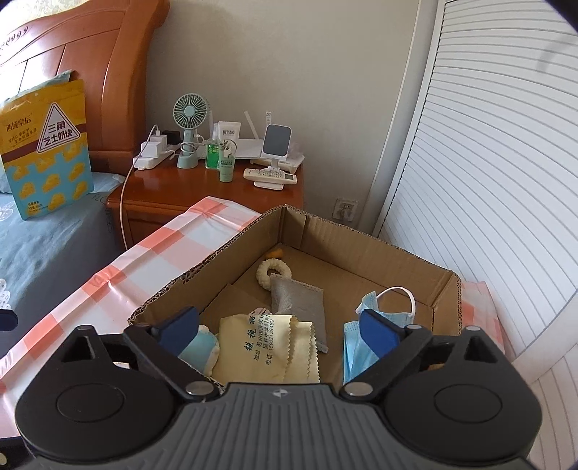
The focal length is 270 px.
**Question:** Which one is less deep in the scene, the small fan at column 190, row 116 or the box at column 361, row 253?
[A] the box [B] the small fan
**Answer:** A

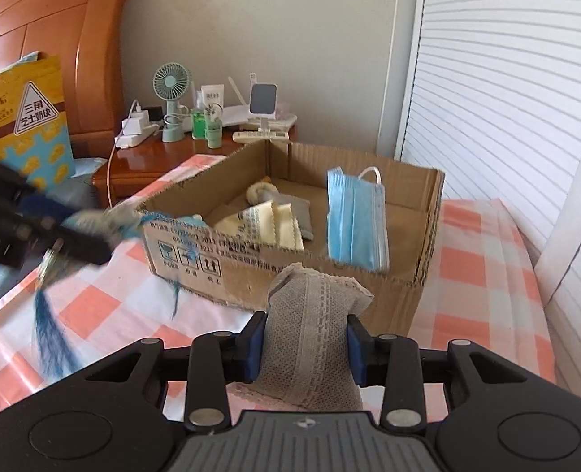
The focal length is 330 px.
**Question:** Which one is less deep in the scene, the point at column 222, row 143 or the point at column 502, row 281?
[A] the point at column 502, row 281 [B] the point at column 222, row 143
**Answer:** A

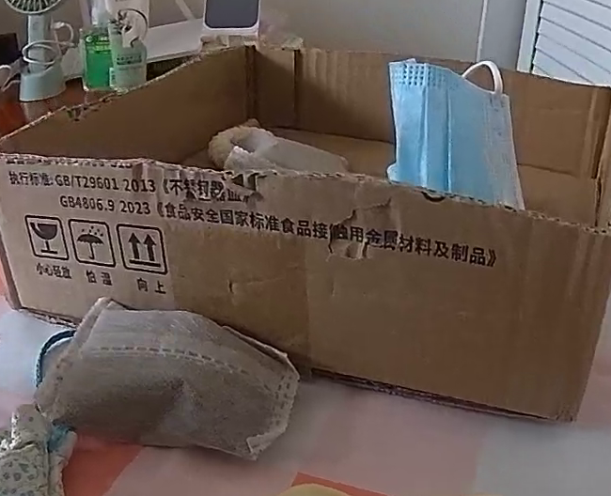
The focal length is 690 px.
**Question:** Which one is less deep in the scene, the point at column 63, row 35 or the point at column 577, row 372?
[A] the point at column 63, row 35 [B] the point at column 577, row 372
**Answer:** B

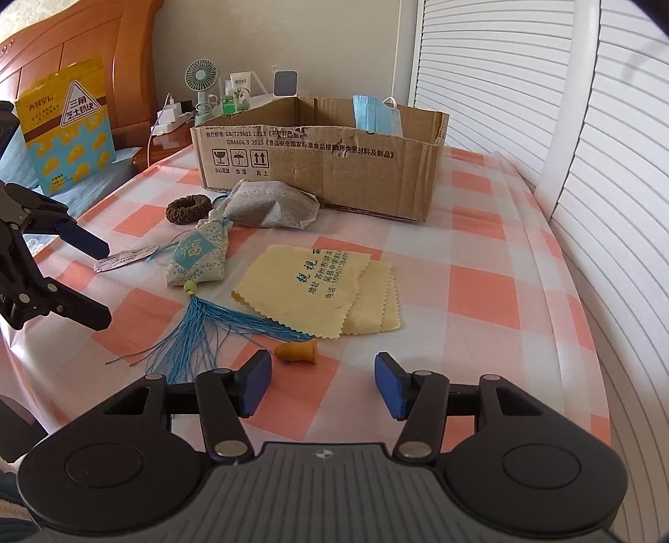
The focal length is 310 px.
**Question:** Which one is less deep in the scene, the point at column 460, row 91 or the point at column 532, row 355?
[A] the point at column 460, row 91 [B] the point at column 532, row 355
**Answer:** B

